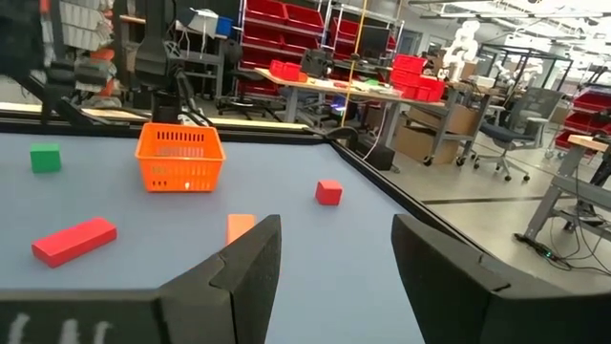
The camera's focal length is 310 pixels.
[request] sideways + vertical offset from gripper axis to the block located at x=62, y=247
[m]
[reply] 0.23m to the left, 0.11m down.
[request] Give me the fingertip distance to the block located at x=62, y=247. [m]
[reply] 0.29m.
